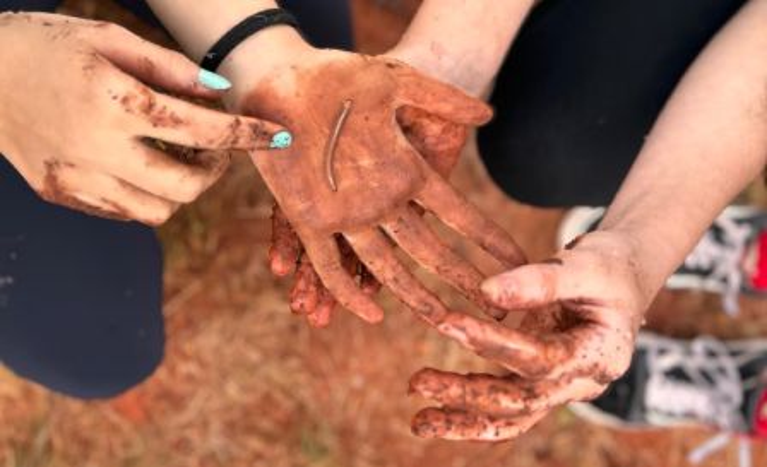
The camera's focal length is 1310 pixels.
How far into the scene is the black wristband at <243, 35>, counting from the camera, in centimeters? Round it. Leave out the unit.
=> 74
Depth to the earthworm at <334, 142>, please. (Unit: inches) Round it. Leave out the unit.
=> 28
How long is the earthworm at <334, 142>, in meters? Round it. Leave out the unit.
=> 0.05
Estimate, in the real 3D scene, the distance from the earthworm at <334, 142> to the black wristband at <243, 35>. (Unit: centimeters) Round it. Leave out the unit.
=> 8
